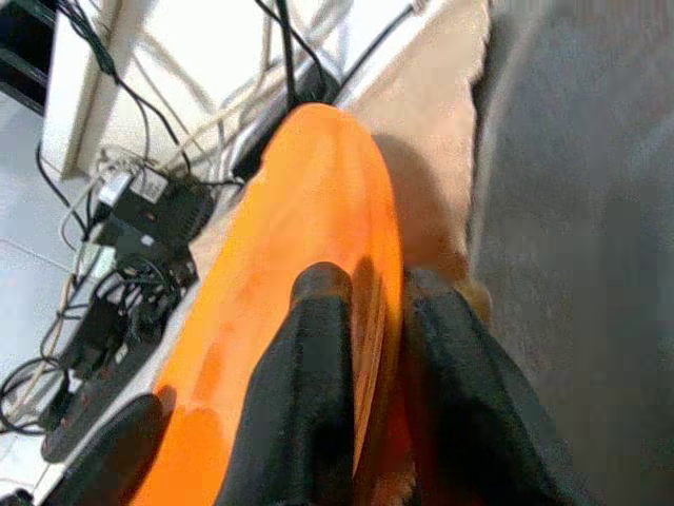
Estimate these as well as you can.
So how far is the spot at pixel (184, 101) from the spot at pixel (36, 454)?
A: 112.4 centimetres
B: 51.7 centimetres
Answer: B
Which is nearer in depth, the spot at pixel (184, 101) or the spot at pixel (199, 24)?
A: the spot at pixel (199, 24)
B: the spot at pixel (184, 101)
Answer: A
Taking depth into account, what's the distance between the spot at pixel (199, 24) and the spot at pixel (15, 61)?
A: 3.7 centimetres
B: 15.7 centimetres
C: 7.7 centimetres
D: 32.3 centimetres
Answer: D
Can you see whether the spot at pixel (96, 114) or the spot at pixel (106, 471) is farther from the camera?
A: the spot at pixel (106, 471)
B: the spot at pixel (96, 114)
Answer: B
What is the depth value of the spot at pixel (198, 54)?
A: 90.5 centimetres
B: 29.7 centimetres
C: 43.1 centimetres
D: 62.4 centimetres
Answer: C
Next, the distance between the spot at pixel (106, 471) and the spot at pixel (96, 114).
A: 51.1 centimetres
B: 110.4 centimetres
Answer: A
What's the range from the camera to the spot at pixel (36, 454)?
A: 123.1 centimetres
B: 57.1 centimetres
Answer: B
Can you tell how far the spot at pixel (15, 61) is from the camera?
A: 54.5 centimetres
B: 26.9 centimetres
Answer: A
